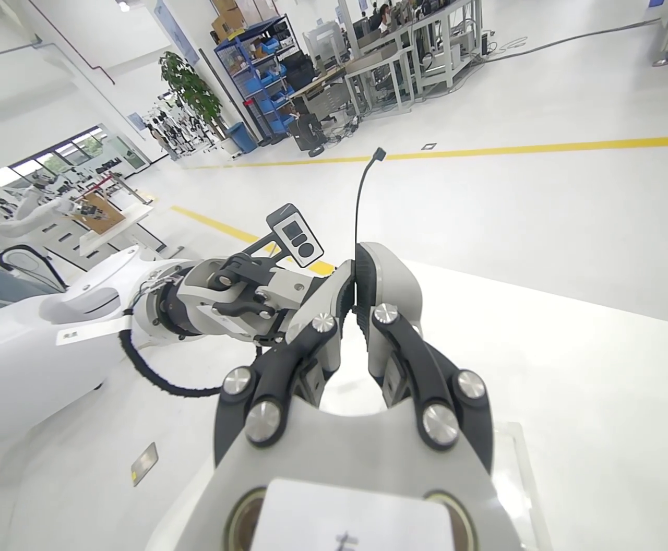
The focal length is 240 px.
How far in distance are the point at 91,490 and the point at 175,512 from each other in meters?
1.564

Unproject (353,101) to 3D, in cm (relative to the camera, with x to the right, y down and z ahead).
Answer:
(-1.9, -242.8, 360.6)

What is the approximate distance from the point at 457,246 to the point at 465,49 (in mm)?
3450

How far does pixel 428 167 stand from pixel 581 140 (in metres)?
1.014

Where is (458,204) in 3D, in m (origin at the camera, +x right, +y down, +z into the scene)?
(0.737, -0.376, 1.639)

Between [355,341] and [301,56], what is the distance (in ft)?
16.268

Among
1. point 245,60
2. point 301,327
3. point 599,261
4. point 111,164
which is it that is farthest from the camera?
point 111,164

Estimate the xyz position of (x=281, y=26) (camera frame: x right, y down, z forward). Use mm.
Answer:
(-1259, -3966, 4004)

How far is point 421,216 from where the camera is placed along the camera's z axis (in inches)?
66.98

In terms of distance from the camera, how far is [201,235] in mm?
2878

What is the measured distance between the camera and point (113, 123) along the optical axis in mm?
5012

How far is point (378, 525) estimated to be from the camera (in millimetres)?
42

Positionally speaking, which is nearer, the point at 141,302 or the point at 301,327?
the point at 301,327

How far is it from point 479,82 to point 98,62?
7.050m

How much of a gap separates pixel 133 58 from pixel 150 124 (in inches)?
46.88

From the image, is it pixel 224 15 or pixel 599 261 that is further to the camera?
pixel 224 15

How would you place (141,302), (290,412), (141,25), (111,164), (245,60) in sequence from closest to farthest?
(290,412), (141,302), (245,60), (141,25), (111,164)

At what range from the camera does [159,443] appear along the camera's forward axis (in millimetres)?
1201

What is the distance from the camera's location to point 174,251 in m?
2.801

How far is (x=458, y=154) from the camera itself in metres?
2.065

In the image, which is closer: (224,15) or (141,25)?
(224,15)

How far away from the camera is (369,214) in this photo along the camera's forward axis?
1949 millimetres

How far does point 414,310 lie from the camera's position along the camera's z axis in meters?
0.100
